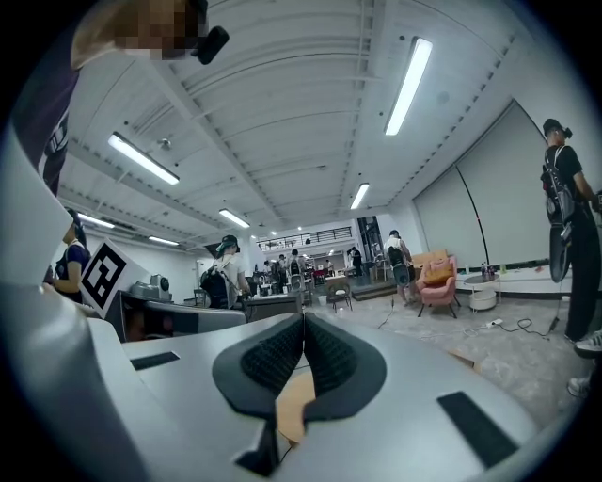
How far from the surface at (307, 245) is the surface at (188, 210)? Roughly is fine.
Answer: Approx. 3.9m
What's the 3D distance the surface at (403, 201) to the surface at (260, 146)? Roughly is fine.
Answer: Approx. 4.5m
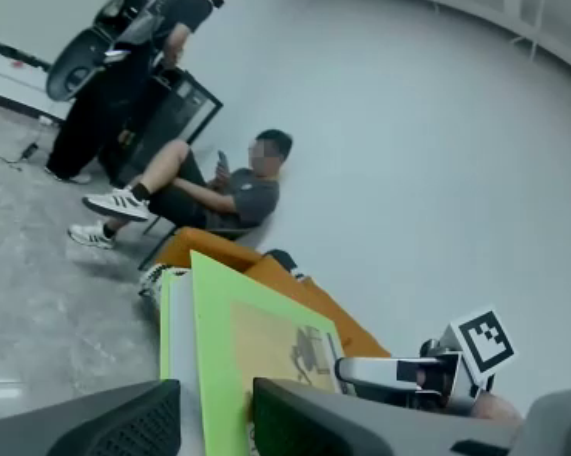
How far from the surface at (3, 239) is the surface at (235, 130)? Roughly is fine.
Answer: Approx. 1.9m
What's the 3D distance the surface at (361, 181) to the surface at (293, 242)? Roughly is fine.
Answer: Approx. 0.5m
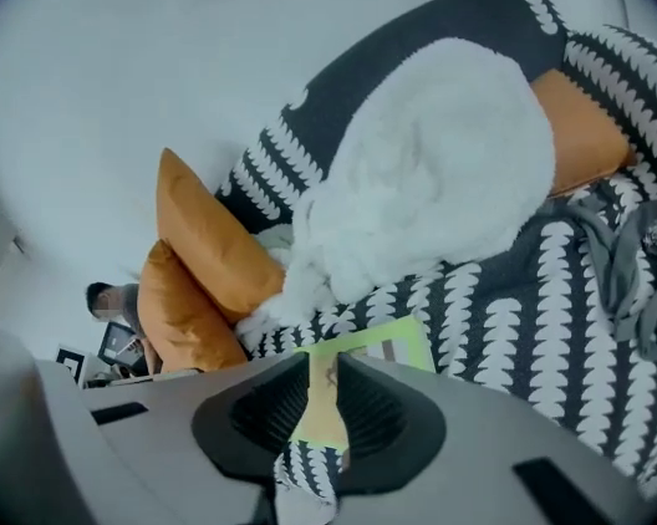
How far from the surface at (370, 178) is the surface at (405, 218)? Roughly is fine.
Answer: Approx. 0.1m
